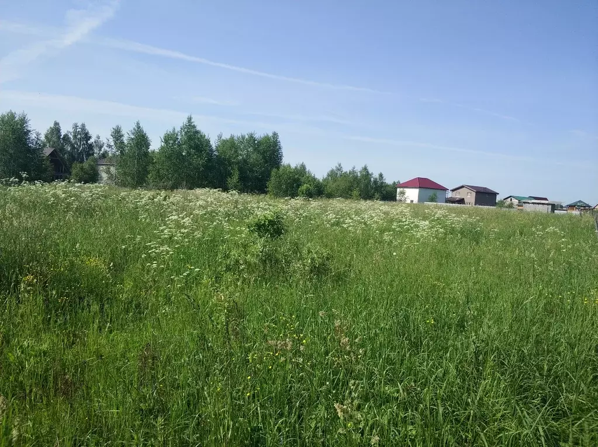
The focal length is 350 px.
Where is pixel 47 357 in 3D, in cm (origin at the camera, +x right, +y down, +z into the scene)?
(-205, 109, 285)

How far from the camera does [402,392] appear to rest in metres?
2.42

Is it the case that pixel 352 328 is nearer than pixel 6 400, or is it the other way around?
pixel 6 400

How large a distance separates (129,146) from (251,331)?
50166mm

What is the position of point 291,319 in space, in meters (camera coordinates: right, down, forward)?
(-0.07, 1.00, 3.65)

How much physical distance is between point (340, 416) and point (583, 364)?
2362 mm

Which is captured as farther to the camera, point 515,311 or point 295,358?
point 515,311

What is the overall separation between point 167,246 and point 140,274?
633 millimetres

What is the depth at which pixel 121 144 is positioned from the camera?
48500 millimetres

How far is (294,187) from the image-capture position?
48281mm

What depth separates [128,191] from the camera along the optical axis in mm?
13773

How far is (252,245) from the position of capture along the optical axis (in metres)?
5.76

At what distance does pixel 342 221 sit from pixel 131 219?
21.2 ft

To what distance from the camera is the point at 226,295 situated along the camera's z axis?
148 inches

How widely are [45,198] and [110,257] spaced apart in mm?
5916

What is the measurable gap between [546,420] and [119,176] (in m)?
52.2

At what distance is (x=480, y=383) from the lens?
8.79 feet

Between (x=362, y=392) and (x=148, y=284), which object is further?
(x=148, y=284)

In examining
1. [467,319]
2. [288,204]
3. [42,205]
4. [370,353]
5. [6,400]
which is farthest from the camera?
[288,204]

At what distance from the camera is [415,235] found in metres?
9.05

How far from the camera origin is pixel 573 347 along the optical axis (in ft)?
10.8

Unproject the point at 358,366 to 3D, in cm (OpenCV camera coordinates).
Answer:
(44, 107, 263)

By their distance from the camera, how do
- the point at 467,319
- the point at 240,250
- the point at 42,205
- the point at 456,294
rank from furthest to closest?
the point at 42,205 → the point at 240,250 → the point at 456,294 → the point at 467,319
